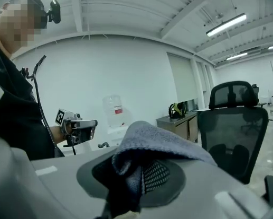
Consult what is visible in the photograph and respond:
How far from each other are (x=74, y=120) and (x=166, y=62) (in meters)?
2.386

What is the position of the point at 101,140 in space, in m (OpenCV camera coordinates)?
(-0.634, 0.583, 1.363)

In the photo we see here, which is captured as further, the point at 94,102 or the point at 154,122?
the point at 154,122

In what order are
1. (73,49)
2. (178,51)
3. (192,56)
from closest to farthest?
(73,49) → (178,51) → (192,56)

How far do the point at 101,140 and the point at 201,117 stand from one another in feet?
4.984

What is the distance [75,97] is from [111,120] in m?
0.796

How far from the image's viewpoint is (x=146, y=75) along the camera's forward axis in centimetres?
168.7

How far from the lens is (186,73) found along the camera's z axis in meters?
2.519

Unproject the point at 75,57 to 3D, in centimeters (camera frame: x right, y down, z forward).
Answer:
(-117.7, -99.1, 112.9)

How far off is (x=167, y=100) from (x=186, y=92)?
1.110 metres

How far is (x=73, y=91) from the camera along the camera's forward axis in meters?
1.159

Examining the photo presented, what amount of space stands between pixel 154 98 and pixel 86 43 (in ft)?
6.306

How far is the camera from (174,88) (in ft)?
6.633

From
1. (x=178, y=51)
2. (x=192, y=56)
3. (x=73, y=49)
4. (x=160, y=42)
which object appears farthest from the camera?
(x=192, y=56)

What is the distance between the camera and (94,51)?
1263 millimetres

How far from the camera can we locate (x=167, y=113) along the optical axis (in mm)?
1913

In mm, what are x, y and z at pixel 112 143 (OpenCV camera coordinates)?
(-319, 467, 1011)

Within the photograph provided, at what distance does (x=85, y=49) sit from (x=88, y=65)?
0.405 metres

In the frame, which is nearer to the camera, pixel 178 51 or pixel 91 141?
pixel 91 141

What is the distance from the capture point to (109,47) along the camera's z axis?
4.489ft

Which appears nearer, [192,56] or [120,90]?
[120,90]

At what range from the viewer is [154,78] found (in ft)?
5.822

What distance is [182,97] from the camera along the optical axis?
2.352m
